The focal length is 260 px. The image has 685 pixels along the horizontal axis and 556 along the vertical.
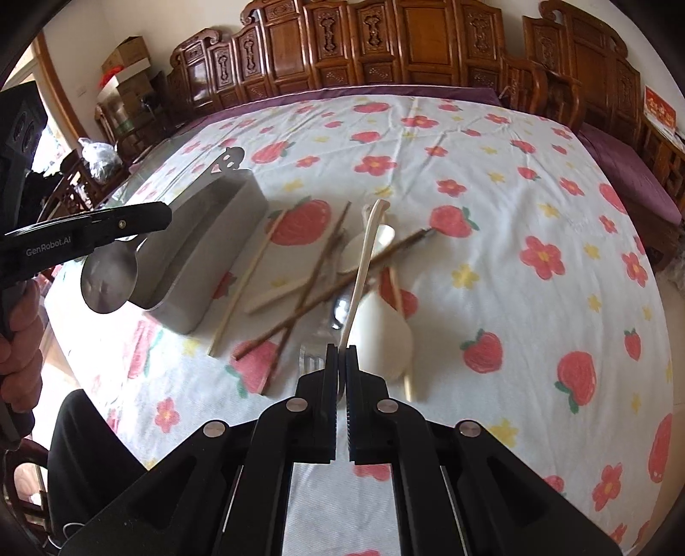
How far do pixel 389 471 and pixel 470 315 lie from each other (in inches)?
5.33

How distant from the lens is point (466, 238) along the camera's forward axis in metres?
0.239

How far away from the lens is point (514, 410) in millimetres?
148

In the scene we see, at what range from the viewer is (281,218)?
0.303 m

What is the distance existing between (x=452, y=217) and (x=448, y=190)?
1.87 inches

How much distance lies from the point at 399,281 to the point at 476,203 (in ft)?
0.471

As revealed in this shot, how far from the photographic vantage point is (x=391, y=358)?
177 millimetres

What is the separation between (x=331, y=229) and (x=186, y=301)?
0.166 meters

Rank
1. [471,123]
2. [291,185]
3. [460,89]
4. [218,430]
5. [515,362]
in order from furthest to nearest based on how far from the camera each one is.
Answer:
1. [460,89]
2. [471,123]
3. [291,185]
4. [515,362]
5. [218,430]

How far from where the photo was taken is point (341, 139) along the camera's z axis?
1.303 ft

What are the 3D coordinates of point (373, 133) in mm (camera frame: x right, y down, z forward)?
(55, -265, 394)

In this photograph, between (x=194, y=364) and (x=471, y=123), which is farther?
(x=471, y=123)

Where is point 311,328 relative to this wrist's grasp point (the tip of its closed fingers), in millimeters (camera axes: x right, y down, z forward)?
(-26, -3, 89)

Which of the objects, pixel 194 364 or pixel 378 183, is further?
pixel 378 183

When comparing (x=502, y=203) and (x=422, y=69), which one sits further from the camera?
(x=422, y=69)

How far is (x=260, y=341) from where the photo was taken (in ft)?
0.714

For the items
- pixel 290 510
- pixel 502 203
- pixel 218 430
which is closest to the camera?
pixel 218 430

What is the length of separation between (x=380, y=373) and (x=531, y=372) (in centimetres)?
12.3

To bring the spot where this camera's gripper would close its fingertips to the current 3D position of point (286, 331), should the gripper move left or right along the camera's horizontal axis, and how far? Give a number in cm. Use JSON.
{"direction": "left", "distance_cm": 4.7}

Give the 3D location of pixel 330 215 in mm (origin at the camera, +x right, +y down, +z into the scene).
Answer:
(-12, -82, 290)

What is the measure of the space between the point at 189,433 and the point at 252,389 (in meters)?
0.079

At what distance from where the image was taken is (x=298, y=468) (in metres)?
0.157

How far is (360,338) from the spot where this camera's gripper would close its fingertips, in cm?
5.5

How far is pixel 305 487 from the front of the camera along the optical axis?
14.8cm

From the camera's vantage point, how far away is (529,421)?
0.140 metres

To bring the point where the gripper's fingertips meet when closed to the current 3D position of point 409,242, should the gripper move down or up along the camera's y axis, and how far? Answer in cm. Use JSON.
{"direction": "up", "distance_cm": 8.1}

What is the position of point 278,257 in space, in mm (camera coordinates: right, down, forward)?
(-66, -33, 271)
